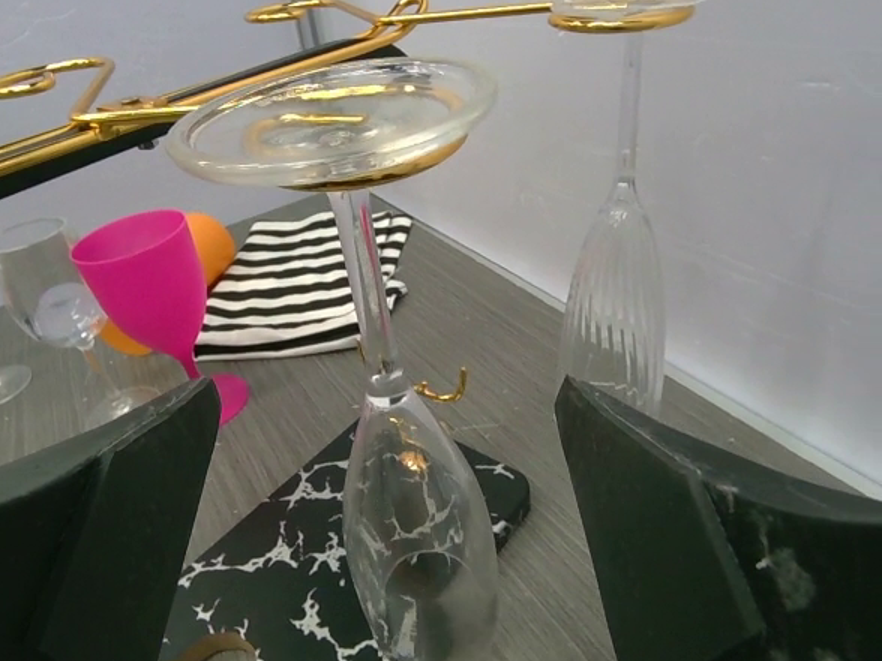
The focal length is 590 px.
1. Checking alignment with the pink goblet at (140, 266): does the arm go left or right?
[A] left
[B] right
[A]
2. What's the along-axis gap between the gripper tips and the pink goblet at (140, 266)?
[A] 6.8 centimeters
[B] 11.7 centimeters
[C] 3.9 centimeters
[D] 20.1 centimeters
[D]
